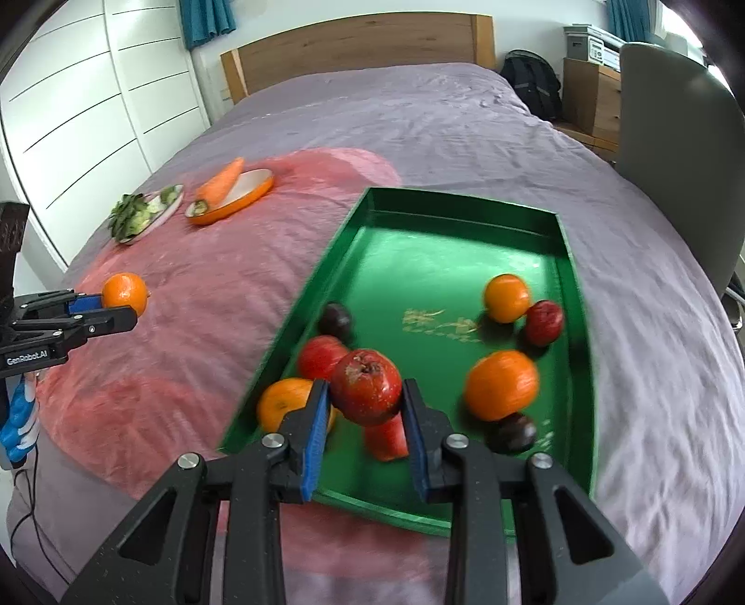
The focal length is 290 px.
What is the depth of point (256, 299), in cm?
24.7
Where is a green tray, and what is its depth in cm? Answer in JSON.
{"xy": [412, 259], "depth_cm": 26.4}
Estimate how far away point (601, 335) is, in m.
0.175
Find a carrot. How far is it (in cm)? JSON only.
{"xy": [215, 190], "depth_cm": 40.3}
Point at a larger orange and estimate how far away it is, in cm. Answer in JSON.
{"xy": [503, 383], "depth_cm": 14.0}
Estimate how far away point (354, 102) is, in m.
0.801
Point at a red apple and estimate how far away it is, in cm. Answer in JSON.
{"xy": [366, 381], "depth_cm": 10.3}
